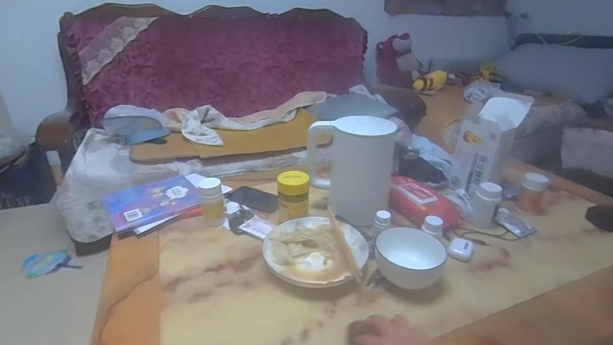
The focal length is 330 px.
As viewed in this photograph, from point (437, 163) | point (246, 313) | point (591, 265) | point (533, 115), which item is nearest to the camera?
point (246, 313)

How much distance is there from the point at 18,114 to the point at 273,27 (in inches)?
54.17

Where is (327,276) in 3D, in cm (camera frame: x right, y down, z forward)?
(3.9, 19.6, 62.1)

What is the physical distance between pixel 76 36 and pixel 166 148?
0.70 meters

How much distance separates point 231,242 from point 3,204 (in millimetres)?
1668

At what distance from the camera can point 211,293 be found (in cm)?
57.5

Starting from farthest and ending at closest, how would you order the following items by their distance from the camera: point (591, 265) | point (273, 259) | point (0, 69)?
point (0, 69) > point (591, 265) > point (273, 259)

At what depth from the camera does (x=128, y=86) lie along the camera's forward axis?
5.400ft

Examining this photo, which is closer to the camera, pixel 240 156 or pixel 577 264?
pixel 577 264

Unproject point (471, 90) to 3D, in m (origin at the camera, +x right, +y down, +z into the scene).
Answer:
(0.979, -0.489, 1.964)

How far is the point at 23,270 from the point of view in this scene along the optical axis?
51.55 inches

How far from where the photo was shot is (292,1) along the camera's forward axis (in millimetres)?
2047

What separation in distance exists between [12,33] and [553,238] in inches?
89.94

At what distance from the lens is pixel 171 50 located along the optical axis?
1.71 m

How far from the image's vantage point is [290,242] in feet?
2.19

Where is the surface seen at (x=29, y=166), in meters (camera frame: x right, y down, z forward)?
(-1.409, -0.029, 1.681)

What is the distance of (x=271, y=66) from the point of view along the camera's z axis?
1886mm

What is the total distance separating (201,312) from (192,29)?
1.56m

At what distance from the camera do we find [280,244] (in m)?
0.66

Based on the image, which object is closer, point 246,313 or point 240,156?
point 246,313

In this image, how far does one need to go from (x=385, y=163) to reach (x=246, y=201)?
0.37 m

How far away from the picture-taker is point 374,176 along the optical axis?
787 mm

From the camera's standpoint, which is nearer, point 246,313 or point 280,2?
point 246,313
